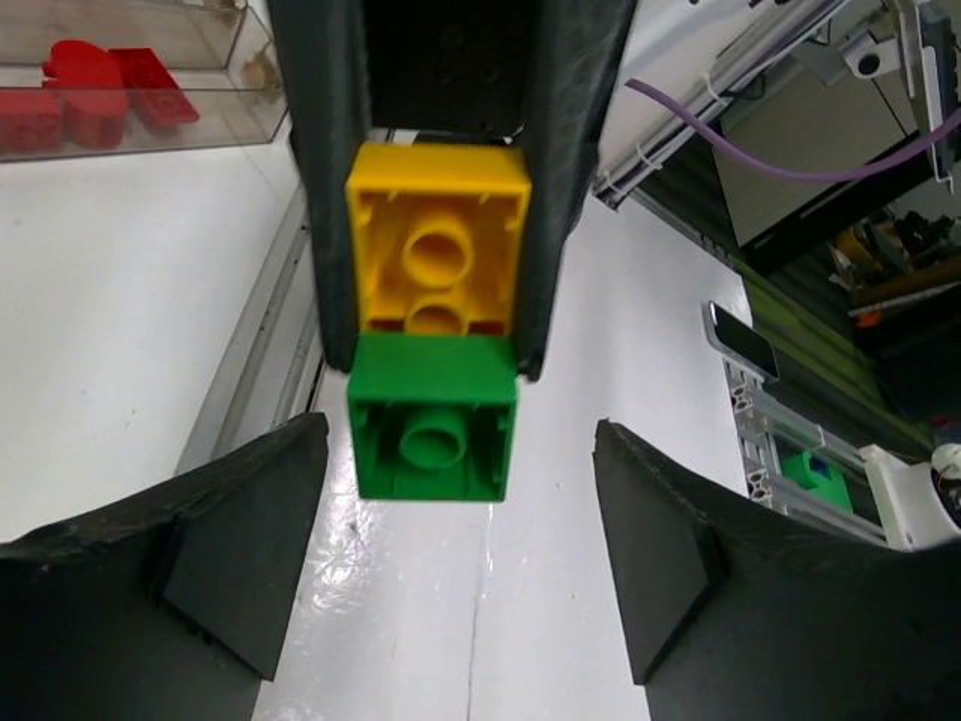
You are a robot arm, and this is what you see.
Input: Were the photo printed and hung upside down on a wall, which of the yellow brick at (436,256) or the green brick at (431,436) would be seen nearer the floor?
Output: The yellow brick.
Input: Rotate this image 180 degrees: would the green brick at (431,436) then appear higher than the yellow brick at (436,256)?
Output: Yes.
